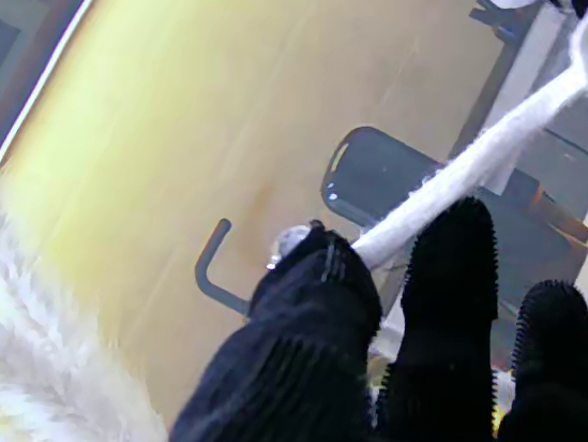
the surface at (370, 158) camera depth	52.5 centimeters
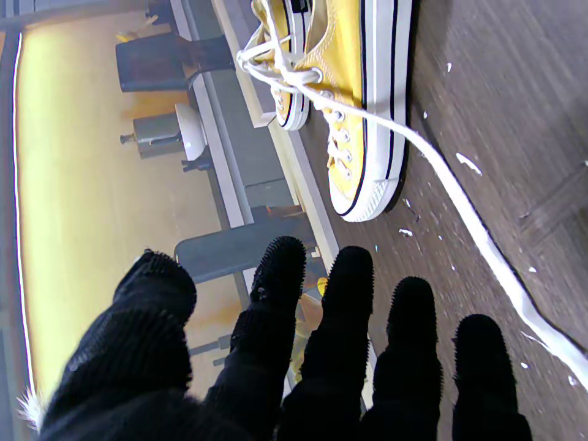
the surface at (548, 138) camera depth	13.4 centimeters
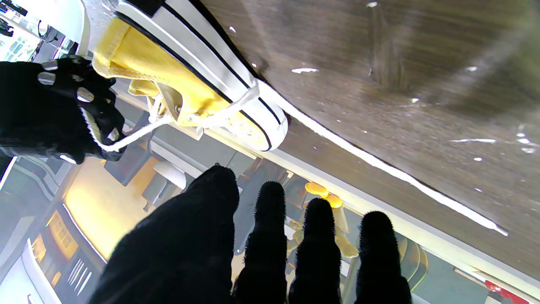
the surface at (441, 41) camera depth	8.4 centimeters
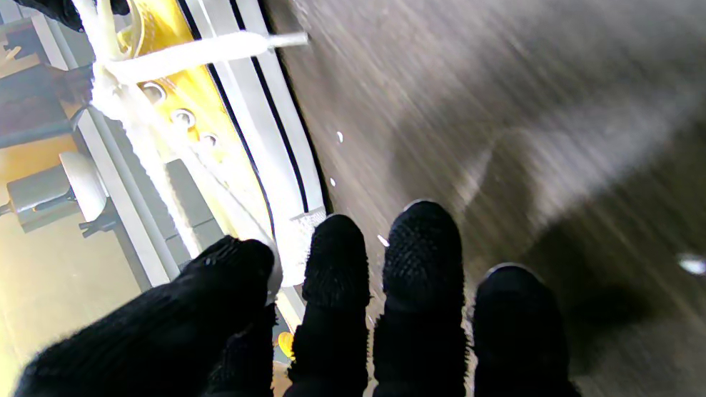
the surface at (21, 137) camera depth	59.7 centimeters
